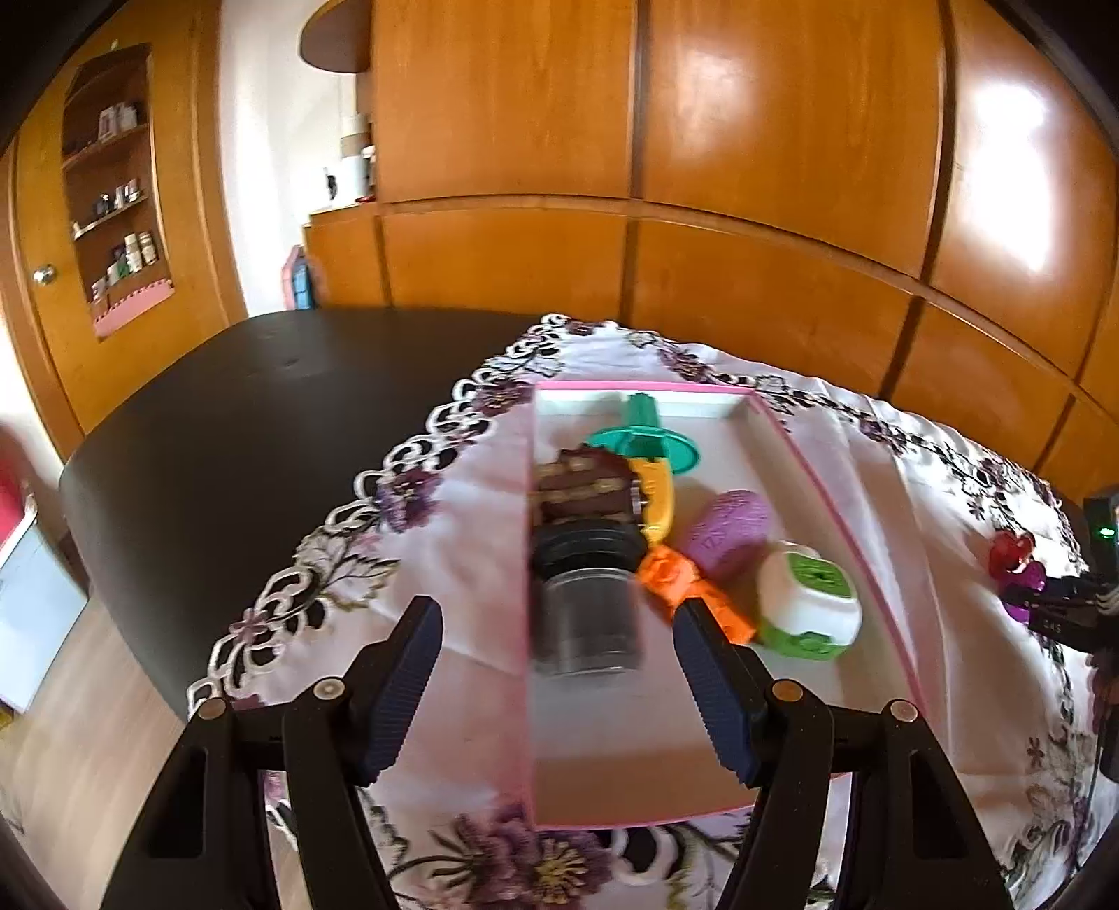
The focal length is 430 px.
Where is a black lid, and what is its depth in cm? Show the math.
Pixel: (592, 542)
Edge pixels: (532, 553), (645, 542)
Size in pixels = sqrt((645 - 532)^2 + (553 - 542)^2) = 114 px
Physical size ≈ 5.1 cm
Distance from the camera = focal length * physical size / size in pixels = 430 * 5.1 / 114 = 19.2 cm
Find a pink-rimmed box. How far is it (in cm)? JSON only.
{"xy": [623, 750], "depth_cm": 15.9}
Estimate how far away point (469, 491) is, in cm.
28.3
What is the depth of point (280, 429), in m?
0.350
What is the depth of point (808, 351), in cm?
46.9
